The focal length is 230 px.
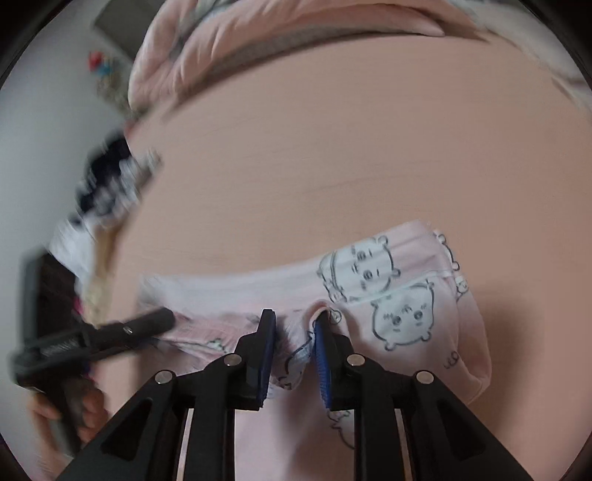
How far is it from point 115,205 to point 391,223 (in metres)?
0.46

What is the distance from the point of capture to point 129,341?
13.1 centimetres

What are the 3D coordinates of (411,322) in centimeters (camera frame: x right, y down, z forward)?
(6.3, 3.5, 10.9)

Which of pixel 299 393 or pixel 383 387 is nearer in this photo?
pixel 383 387

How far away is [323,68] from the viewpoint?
27.6cm

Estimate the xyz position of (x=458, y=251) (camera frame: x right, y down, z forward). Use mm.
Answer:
(103, -4, 117)

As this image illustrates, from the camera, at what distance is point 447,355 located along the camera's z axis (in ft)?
0.31

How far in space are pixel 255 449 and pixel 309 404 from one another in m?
0.06

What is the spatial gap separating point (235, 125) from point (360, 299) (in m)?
0.31

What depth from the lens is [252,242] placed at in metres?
0.19

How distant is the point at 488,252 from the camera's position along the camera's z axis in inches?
4.21

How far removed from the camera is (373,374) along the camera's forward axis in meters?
0.07

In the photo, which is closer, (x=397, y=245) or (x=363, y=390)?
(x=363, y=390)

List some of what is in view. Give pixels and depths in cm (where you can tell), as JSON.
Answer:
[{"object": "garment", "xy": [406, 295], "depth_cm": 11.5}, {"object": "rolled pink quilt", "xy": [258, 49]}]

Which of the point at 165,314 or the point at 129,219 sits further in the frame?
the point at 129,219

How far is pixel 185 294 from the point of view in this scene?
0.18 m

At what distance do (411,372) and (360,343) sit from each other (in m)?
0.03

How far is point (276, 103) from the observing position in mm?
276
